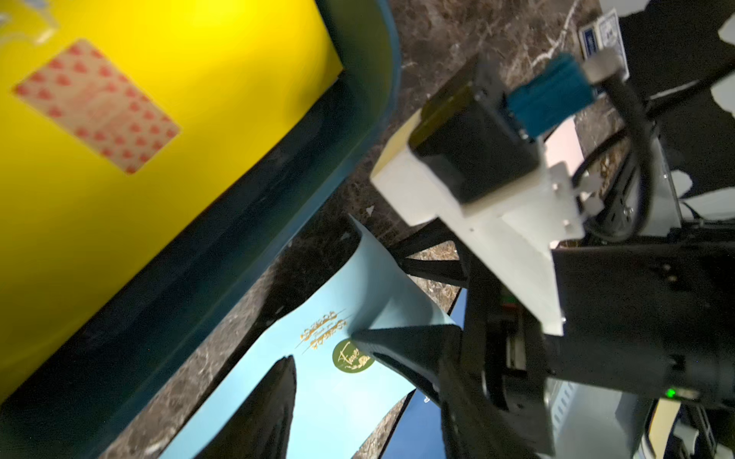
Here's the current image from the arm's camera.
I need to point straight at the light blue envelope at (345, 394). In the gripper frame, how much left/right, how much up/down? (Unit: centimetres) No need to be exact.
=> left: 1 and down: 10
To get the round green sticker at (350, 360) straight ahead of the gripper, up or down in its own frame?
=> down
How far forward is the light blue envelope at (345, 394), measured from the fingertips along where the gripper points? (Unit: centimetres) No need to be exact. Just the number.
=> 5
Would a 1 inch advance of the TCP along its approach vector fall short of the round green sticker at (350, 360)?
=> Yes.
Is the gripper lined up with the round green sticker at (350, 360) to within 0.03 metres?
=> No.
